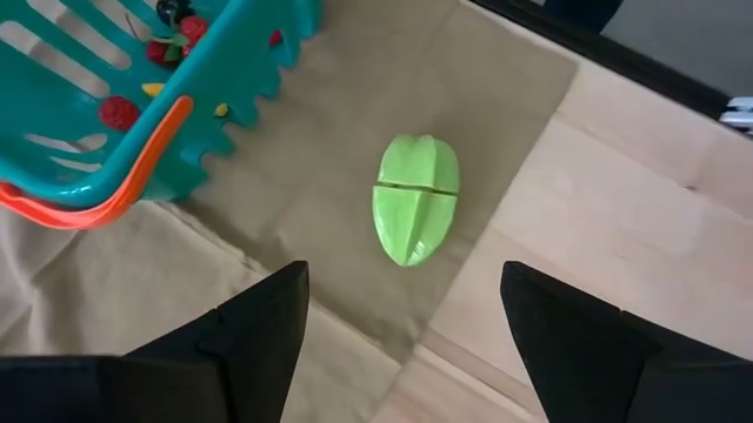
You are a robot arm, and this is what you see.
[request] Please say whether the tan cloth near (x=414, y=68) appears left or right of the red berry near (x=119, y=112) in the photo.
A: right B: left
[reply] A
[request] Quick check: if the gripper pushes 3.7 in straight ahead, do the fingertips stop short of the red berry?
A: No B: Yes
[reply] B
